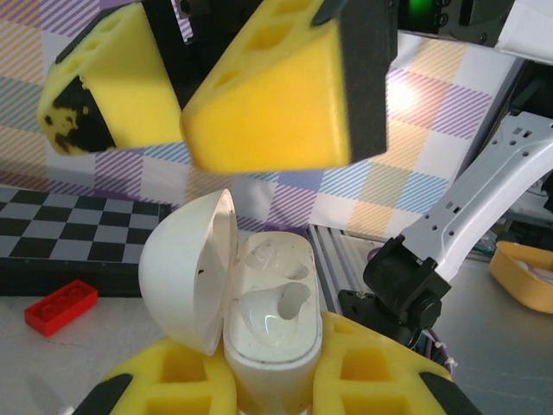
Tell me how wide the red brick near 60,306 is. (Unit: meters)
It measures about 0.037 meters.
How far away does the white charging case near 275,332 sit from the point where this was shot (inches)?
The camera is 2.6 inches from the white charging case near 275,332.
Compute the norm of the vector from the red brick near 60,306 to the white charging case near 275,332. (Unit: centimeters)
They're about 38.1 centimeters apart.
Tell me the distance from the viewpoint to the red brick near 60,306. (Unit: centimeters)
I'd say 36.2 centimeters.
